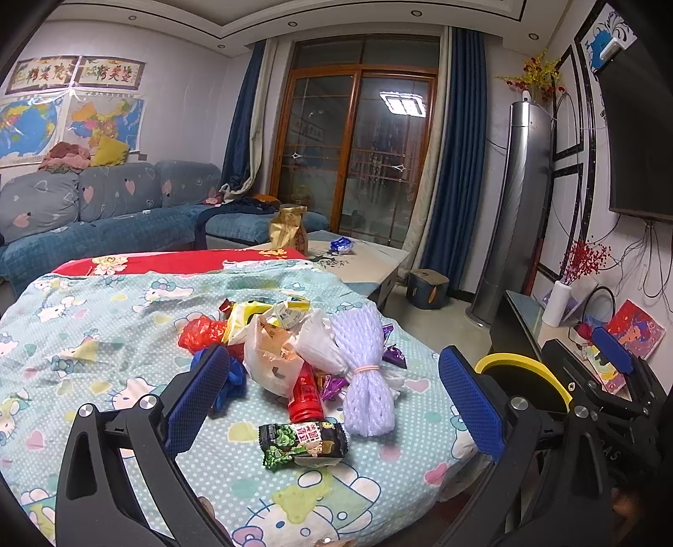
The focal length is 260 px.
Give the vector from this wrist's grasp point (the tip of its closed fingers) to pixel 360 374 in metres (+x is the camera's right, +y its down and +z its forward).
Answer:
(0.026, 0.066, 0.120)

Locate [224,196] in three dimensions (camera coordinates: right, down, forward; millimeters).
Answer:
(-1189, -866, 2520)

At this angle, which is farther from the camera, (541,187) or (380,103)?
(380,103)

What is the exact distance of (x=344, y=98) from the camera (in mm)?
2278

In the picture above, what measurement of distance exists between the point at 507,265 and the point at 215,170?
3306mm

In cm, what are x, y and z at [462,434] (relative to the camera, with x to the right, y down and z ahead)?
(14.6, 18.0, 22.8)

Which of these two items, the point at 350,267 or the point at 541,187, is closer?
the point at 350,267

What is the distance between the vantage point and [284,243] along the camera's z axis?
1.17 metres

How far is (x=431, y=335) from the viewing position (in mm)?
1559

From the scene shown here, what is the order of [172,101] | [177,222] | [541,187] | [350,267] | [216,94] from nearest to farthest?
1. [350,267]
2. [541,187]
3. [177,222]
4. [172,101]
5. [216,94]

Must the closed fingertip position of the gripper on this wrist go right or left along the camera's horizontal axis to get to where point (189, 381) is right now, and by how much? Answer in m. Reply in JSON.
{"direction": "left", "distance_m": 0.051}

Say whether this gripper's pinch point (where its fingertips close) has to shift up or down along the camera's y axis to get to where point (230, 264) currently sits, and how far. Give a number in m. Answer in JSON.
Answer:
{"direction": "up", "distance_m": 0.064}

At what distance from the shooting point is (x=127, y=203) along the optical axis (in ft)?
5.98

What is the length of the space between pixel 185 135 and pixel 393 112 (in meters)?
2.51

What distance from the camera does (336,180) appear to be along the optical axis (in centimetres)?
260.5

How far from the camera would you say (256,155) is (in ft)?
8.30

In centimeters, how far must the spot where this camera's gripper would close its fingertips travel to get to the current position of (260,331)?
13.8

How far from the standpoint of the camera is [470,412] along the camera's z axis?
0.245ft

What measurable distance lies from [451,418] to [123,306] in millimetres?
528

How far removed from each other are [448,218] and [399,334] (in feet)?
6.00

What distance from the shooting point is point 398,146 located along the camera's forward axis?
2310 millimetres

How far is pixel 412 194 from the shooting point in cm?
238.4

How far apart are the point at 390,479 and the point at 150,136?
340.1 centimetres

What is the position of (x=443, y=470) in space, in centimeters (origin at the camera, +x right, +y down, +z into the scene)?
(11.1, 19.6, 19.0)

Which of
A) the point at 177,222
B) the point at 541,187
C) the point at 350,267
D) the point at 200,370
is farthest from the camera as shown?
the point at 177,222

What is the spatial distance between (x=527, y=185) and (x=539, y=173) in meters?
0.17
